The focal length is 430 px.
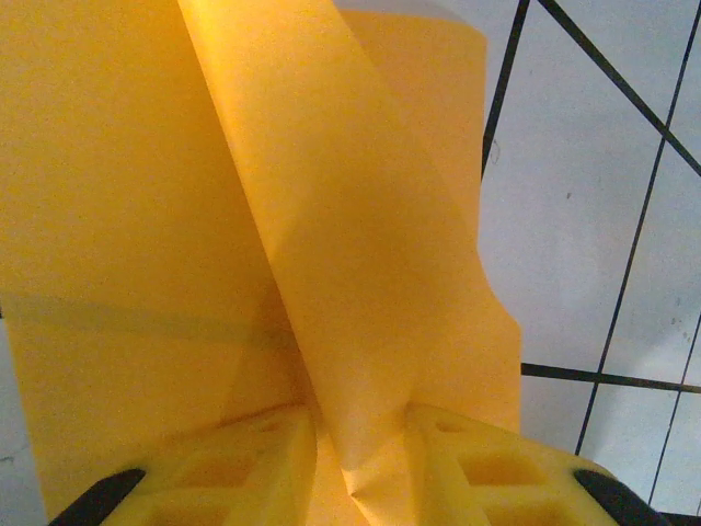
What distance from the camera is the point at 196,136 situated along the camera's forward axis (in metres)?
0.07

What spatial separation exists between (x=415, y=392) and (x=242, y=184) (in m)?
0.06

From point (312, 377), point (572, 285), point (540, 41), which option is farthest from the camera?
point (572, 285)

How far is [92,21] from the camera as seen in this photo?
0.200ft

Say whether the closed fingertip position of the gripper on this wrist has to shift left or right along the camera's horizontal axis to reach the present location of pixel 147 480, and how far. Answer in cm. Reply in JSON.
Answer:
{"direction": "left", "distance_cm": 3.0}

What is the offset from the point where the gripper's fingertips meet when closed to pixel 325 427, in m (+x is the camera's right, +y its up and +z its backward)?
(-0.006, -0.001, -0.001)

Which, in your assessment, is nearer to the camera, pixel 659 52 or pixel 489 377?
pixel 489 377

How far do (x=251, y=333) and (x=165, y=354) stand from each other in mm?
15

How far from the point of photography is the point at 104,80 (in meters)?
0.06

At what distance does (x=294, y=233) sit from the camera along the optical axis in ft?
0.27

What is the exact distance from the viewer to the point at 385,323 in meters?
0.10

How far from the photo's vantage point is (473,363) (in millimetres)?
118

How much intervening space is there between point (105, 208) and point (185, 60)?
0.03 metres

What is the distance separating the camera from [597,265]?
0.15 m

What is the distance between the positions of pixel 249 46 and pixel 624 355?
0.19 meters

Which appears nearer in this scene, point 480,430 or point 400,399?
point 480,430

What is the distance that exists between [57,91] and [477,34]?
0.291 feet

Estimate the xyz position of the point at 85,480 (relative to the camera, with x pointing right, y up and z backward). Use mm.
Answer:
(-43, -35, -70)

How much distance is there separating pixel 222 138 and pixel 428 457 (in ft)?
0.21

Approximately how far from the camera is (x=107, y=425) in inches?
2.78

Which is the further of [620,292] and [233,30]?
[620,292]

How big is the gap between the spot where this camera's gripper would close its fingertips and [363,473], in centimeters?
1.3

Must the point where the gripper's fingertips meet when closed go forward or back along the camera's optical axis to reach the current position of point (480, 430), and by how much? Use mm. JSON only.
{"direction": "back", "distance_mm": 17}

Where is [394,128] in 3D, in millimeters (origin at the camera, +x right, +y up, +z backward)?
(10, 29, -90)

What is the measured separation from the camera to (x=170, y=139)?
0.07 metres

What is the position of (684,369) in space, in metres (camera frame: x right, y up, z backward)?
(0.176, -0.055, -0.226)

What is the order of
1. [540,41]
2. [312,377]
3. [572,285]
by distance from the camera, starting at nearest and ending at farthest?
1. [312,377]
2. [540,41]
3. [572,285]
